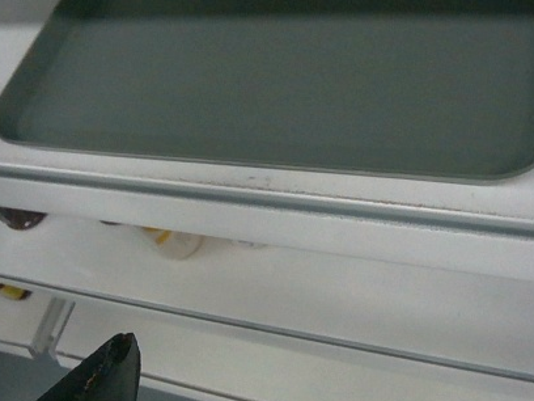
What lateral offset do the fingertips have to make up to be aligned with the whole tray at [302, 43]? My estimate is 1.1 cm left.
Could you estimate how far the whole tray at [302, 43] is from the camera? It's 33.9 cm away.
